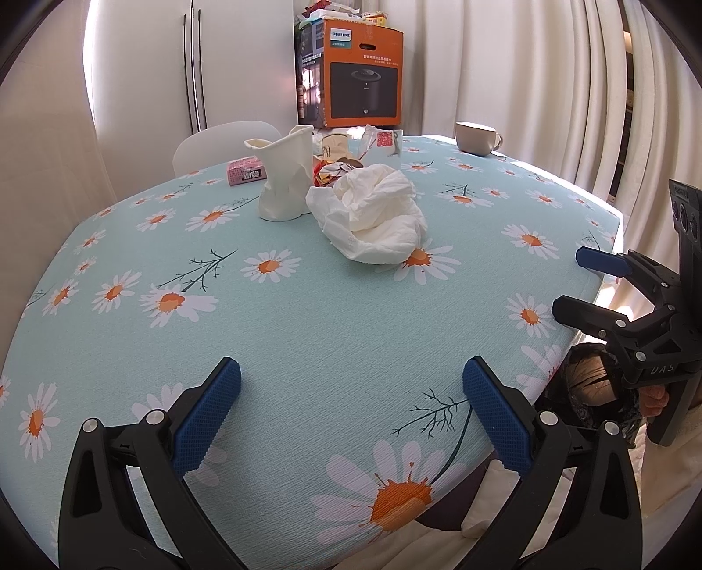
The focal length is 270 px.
farther item, the crumpled white tissue wad at 373,215 vs the crushed cream paper cup at 283,180:
The crushed cream paper cup.
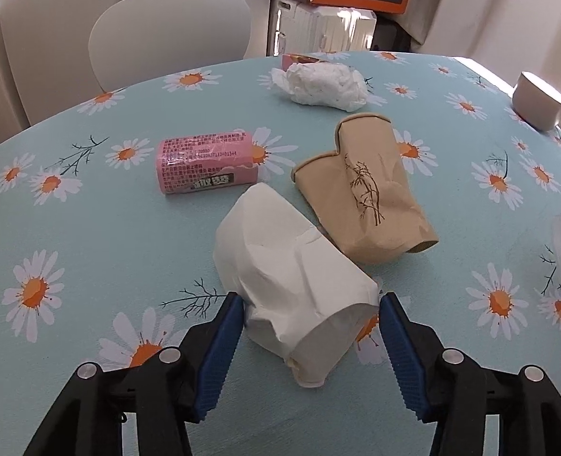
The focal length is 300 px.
farther item, the daisy tablecloth at 70,224 vs the crumpled white tissue at 322,85:
The crumpled white tissue.
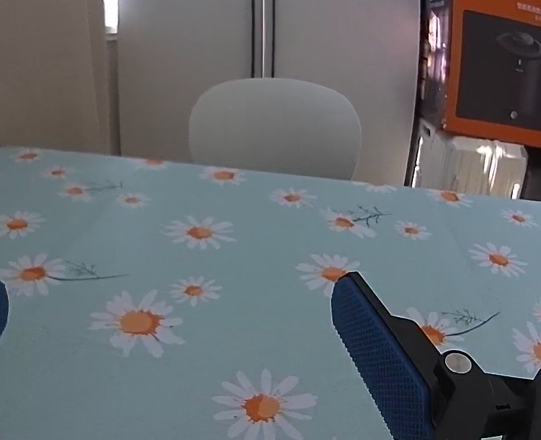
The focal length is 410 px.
farther item, pixel 199,64 vs the daisy-print table at 173,416:
Pixel 199,64.
